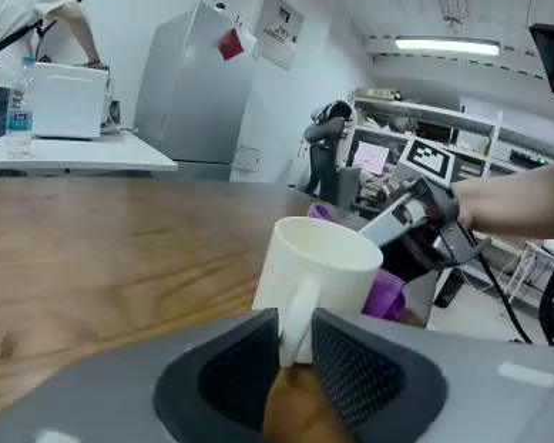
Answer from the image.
Comparing the point at (474, 305) with the point at (212, 84), the nearer to the camera is the point at (212, 84).
The vector from the point at (171, 319) to the point at (183, 268) has a length of 75 mm.
From the camera's viewpoint, the farther of the point at (183, 268) and the point at (171, 319) is the point at (183, 268).
